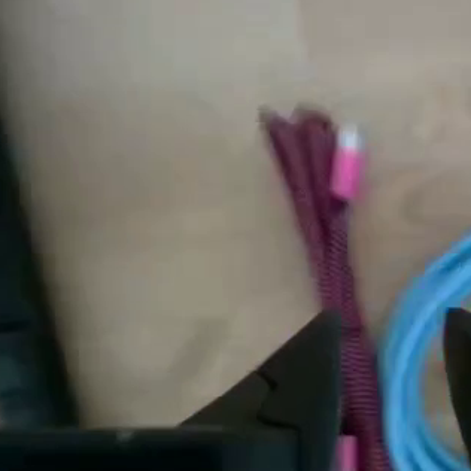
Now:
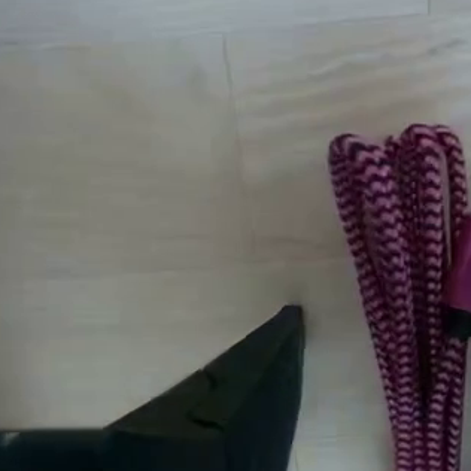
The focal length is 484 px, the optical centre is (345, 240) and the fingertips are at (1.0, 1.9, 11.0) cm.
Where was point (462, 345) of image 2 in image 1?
[343, 218]
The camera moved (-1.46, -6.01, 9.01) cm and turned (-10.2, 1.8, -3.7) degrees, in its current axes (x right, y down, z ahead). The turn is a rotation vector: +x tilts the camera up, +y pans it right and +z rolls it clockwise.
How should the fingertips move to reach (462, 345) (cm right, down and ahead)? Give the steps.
Same point in image 1: (343, 218)
Lens distortion: small
Corrected for the turn = (343, 218) rotated by (10.2, -1.8, 3.7) degrees = (332, 129)
Disparity in y = 129 - 345 = -216 px
Pixels from centre = 129 - 240 = -111 px
Depth = (focal length * move down - pixels from centre * move ahead) / disparity = (484 * (-6.01) - (-111) * 9.01) / (-216) = (-2908.84 - (-1000.11)) / (-216) = -1908.73 / (-216) = 8.8 cm
Right of the camera = (x - centre x) * depth / focal length = (462 - 345) * 8.8 / 484 = 2.1 cm
Down from the camera = (y - centre y) * depth / focal length = (345 - 240) * 8.8 / 484 = 1.9 cm
Offset = (right, down, depth) - fingertips = (2.1, 1.9, 8.8) - (1.0, 1.9, 11.0) = (1.1, 0.0, -2.2) cm
Between the fingers? yes
